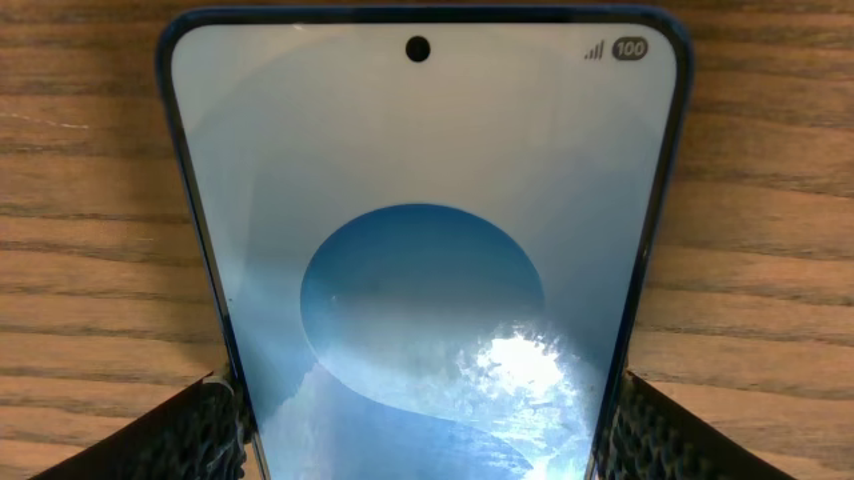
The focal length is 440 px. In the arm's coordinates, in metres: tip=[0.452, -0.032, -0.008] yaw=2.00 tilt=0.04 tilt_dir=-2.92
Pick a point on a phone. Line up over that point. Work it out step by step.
Phone: pixel (424, 147)
Going straight down, the gripper lands at: (426, 394)
Error right in the image ≈ -0.001 m
Error up in the image ≈ 0.055 m
Image right, in the arm's axes = (cos(yaw), sin(yaw)) = (cos(2.00), sin(2.00)) = (-0.416, 0.909)
Image up, in the arm's axes = (-sin(yaw), cos(yaw)) = (-0.909, -0.416)
Move = error right × image right + error up × image up = -0.001 × (-0.416, 0.909) + 0.055 × (-0.909, -0.416) = (-0.050, -0.024) m
Target = tip + move = (0.452, -0.032) + (-0.050, -0.024) = (0.402, -0.056) m
Distance to move = √((-0.050)² + (-0.024)²) = 0.055 m
Lined up already (within 0.02 m)? 0.055 ≥ 0.02, so no
